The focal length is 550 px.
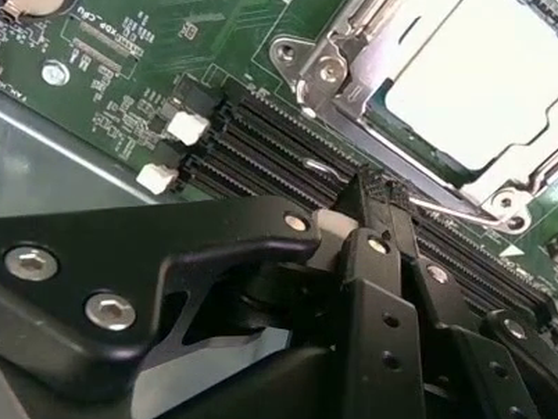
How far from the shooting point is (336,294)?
0.101m

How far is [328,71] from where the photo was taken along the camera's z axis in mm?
156

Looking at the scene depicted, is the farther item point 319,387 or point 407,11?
point 407,11

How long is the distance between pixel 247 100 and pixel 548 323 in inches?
5.18

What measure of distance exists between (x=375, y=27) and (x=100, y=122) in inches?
3.56

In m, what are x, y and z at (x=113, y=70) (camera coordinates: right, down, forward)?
(-0.048, -0.041, 0.170)

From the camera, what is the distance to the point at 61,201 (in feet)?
0.547

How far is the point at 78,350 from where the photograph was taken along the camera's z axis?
0.218 ft

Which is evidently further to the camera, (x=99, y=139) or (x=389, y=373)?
(x=99, y=139)

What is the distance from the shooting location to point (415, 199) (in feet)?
0.586

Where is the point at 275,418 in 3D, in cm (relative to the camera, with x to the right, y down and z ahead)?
(0.0, 2.7, 7.1)

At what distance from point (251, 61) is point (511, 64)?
7.2cm

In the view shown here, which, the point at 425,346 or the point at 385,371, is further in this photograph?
the point at 425,346

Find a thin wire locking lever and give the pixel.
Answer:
[443,210]

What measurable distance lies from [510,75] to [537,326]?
3.84 inches

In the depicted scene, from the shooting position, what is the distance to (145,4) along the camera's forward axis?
15.8cm

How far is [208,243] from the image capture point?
0.308ft

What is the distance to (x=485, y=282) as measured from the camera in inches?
7.58
